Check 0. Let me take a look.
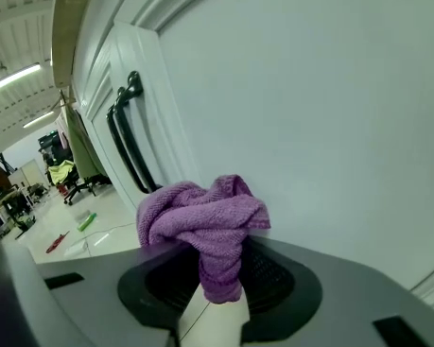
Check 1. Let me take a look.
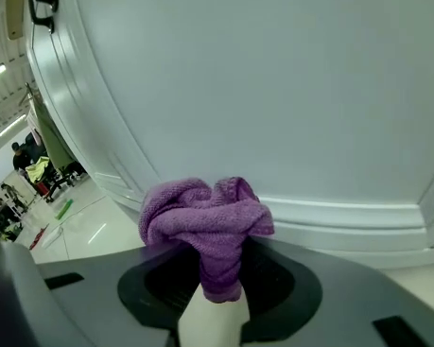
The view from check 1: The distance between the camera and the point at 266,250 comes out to 0.08 m.
